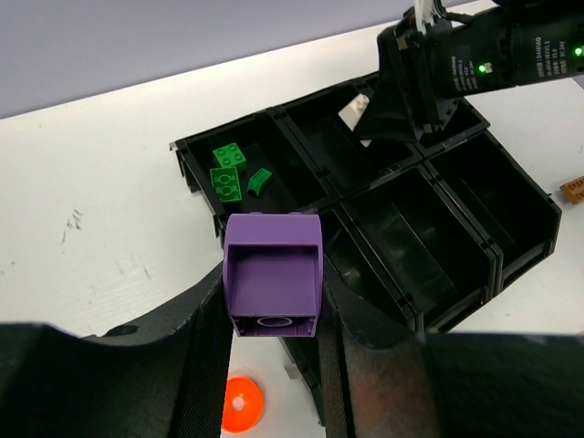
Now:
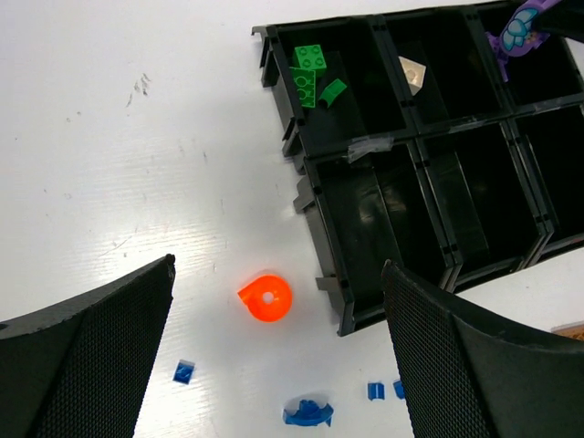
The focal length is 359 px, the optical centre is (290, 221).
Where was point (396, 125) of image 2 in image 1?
[318, 195]
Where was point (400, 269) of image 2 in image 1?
on the gripper
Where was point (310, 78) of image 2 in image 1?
[233, 174]
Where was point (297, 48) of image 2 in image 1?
[214, 151]
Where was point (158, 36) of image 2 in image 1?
[84, 172]
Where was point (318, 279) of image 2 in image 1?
[286, 368]
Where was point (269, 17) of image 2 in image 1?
[185, 131]
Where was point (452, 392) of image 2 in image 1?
on the gripper
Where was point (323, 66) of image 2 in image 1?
[242, 160]
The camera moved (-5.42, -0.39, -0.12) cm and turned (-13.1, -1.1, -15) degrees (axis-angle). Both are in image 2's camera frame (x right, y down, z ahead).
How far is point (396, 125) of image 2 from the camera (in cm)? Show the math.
Match in image 1: (318, 195)
Lens distortion: small
Corrected for the turn = (318, 195) rotated by (13.1, 1.1, 15) degrees = (343, 120)
Disparity in x = 343 - 396 = -53 px
Pixels from centre = 343 - 290 = 53 px
Depth = (focal length * move right - pixels from centre * move ahead) / disparity = (359 * (-5.42) - 53 * (-0.12)) / (-53) = (-1945.78 - (-6.36)) / (-53) = -1939.42 / (-53) = 36.6 cm
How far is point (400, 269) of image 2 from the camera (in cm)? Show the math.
Match in image 1: it moves with the camera, so can't triangulate
Depth by eye: about 12.9 cm
